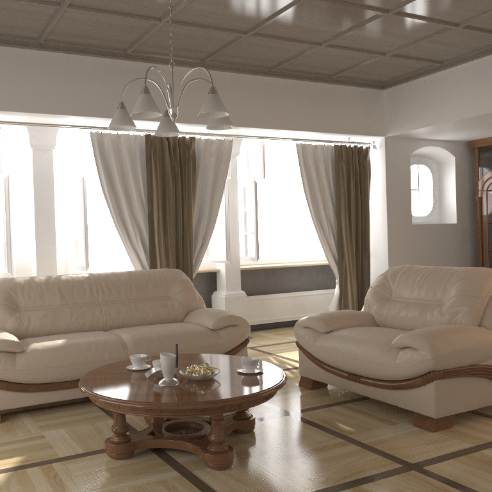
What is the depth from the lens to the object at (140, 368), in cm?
340.7
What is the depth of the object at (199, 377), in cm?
312.0
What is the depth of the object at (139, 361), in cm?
341.1
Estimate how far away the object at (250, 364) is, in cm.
322.9
